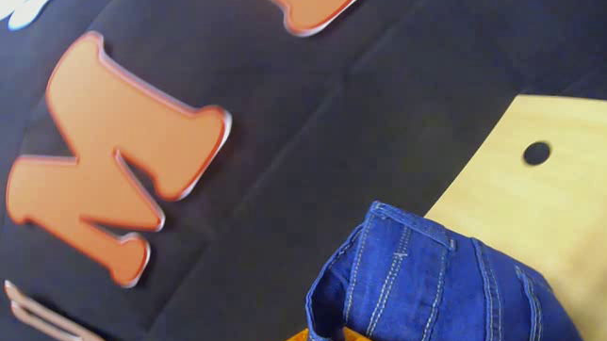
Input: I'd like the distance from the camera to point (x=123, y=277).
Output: approximately 43.2 cm
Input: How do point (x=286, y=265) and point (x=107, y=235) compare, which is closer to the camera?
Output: point (x=107, y=235)
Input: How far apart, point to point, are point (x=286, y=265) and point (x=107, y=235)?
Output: approximately 31.5 cm
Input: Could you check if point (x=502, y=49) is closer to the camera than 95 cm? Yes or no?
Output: yes
